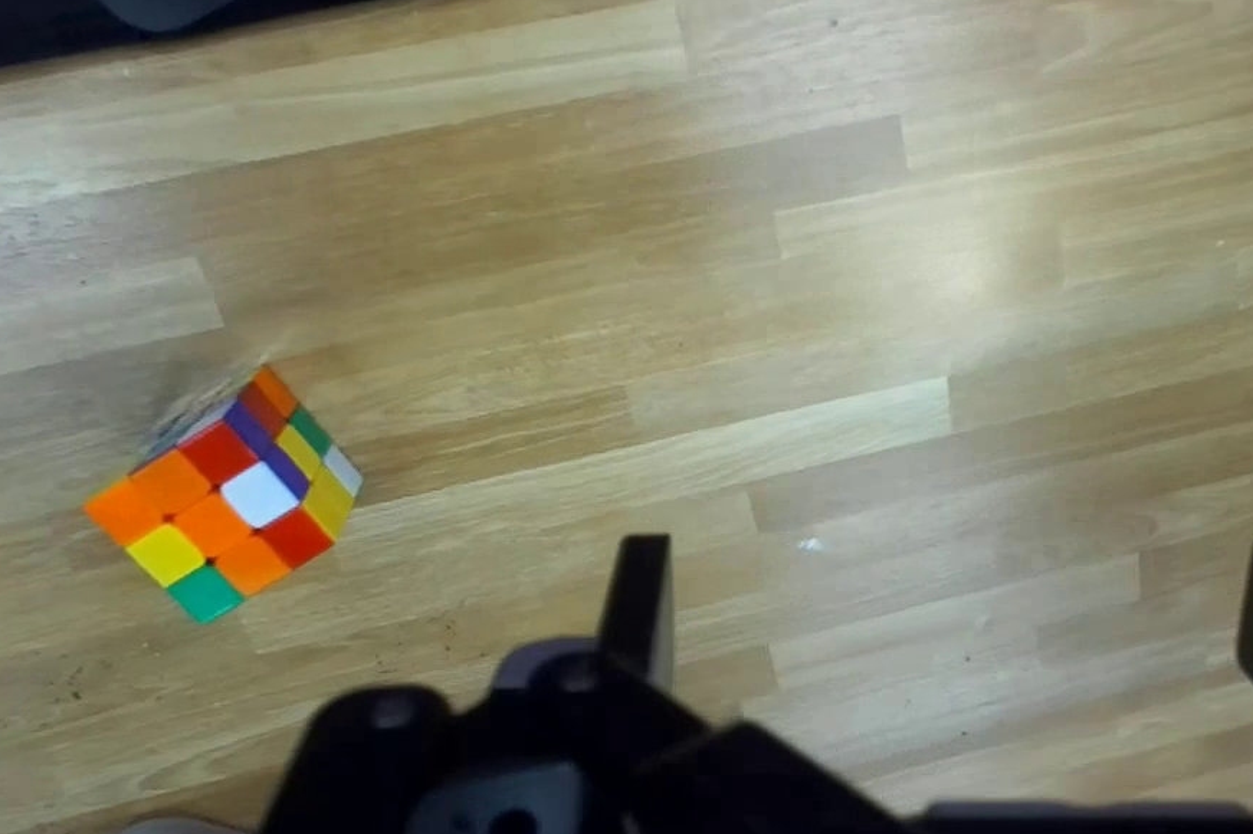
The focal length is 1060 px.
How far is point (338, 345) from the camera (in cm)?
39.3
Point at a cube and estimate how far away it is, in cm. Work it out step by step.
Position in the image: (226, 511)
Opposite edges: (147, 571), (319, 425)
Apparent span = √((319 − 147)² + (571 − 425)²) = 226 px
Physical span ≈ 7.5 cm
Distance from the camera = focal length × physical span / apparent span = 1060 × 7.5 / 226 = 35.2 cm
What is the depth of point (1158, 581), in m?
0.504
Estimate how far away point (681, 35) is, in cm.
37.1
